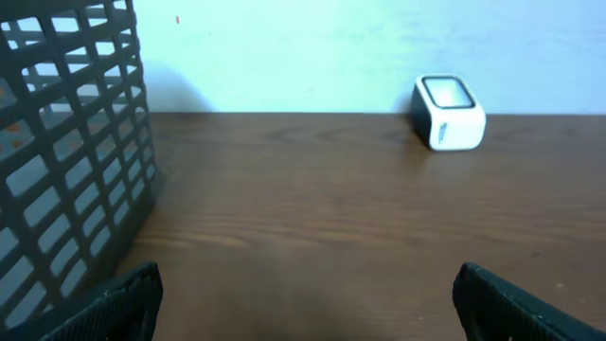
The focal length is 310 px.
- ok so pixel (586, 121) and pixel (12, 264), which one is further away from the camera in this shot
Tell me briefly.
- Comparing how far pixel (586, 121) and pixel (12, 264) are from the camera, the farther is pixel (586, 121).
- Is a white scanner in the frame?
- yep
